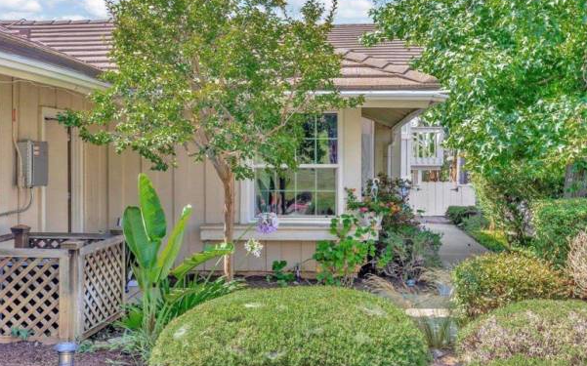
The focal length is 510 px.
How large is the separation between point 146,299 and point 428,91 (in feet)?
14.7

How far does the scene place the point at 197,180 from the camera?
319 inches

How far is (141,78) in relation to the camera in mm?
5311

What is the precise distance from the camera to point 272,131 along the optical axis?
5.75 metres

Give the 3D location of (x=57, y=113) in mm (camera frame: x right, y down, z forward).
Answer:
(-3163, -931, 6904)

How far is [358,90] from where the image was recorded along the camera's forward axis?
7036 millimetres

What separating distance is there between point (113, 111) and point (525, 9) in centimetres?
464

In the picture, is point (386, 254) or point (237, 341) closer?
point (237, 341)

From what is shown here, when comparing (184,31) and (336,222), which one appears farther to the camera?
(336,222)

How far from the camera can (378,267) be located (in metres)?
7.60

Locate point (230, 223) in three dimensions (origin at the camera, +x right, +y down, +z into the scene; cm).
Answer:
(-76, 48, 617)

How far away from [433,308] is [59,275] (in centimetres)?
389

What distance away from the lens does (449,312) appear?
5.28 meters

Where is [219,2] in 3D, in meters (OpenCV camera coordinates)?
(-0.78, -1.91, 5.37)

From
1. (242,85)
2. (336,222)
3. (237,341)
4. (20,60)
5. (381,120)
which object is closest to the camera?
(237,341)

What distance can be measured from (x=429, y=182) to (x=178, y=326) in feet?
64.3

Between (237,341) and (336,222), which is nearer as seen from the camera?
(237,341)

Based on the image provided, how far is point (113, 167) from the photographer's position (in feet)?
27.2

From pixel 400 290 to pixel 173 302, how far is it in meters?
3.09

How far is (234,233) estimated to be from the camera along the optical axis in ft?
25.7

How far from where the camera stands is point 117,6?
5642 millimetres

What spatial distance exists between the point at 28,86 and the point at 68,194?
68.7 inches

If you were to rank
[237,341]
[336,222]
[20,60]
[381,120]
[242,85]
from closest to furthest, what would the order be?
[237,341]
[20,60]
[242,85]
[336,222]
[381,120]
